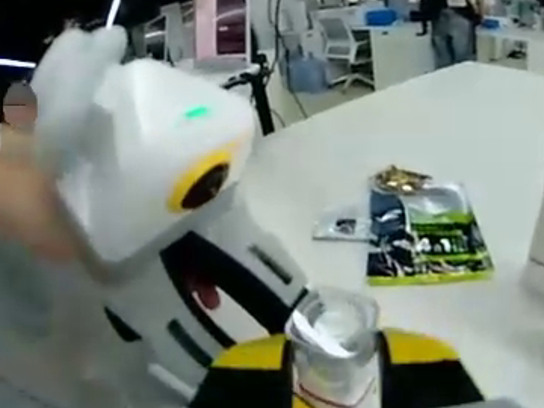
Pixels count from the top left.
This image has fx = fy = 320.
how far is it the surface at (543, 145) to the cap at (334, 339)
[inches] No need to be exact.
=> Roughly 20in in a straight line.
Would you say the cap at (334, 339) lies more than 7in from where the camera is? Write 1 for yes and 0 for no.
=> 0
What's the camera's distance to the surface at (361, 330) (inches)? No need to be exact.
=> Somewhere near 4in.
